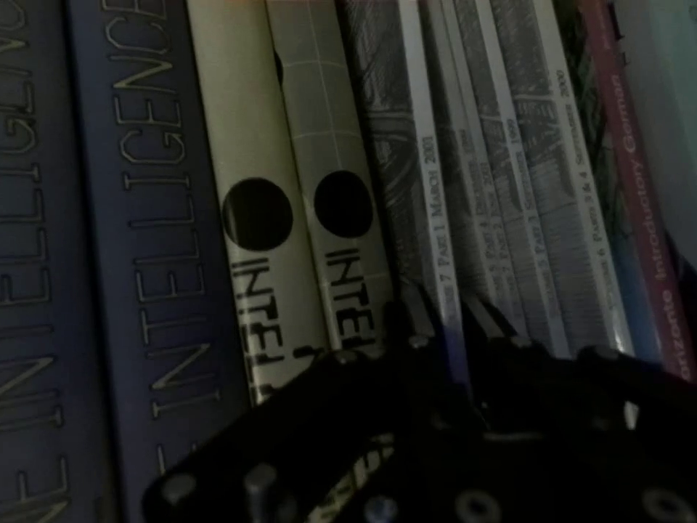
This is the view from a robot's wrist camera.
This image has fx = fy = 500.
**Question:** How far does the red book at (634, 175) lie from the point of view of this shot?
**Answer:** 14.7 centimeters

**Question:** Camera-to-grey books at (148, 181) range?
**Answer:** 14.3 centimeters

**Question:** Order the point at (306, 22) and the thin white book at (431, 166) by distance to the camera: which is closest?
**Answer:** The thin white book at (431, 166)

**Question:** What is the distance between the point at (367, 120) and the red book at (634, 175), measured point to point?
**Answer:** 8.8 centimeters

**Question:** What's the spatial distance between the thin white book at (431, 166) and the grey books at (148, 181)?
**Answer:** 8.1 centimeters

